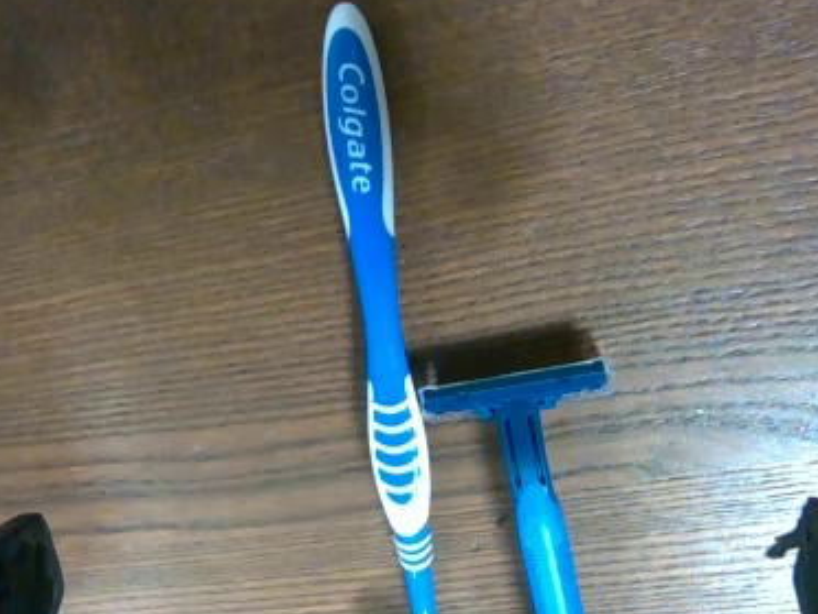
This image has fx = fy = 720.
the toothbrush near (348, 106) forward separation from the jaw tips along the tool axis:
3.0 in
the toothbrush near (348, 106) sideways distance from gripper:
0.4 in to the left
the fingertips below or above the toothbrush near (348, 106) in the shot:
below
